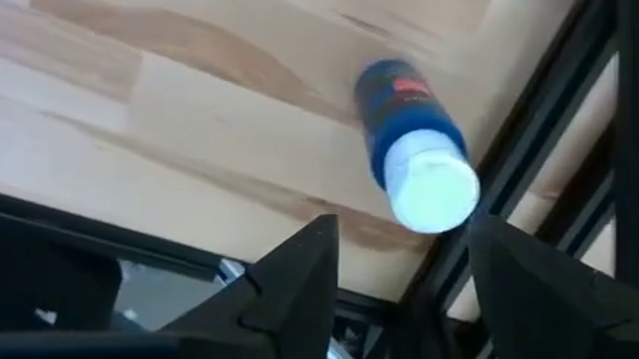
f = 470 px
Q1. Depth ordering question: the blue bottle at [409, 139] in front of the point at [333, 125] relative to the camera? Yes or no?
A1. Yes

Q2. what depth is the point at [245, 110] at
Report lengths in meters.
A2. Around 0.234 m

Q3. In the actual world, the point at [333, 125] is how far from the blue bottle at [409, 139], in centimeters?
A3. Around 9.0 cm

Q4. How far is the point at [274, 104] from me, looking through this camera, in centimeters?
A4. Around 23.2 cm

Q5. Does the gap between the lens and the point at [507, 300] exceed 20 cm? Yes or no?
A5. No

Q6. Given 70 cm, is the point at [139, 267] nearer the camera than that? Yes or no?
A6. Yes

